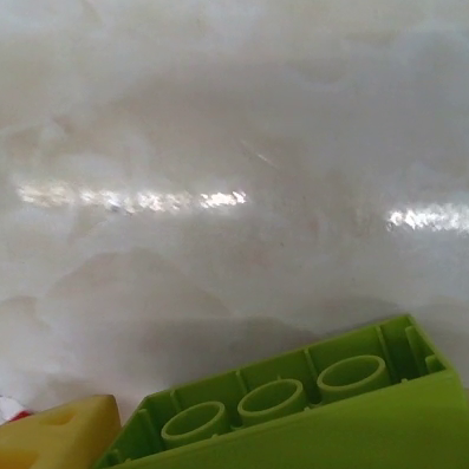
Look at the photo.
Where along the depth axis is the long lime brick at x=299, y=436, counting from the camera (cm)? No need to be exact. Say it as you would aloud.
Seven centimetres
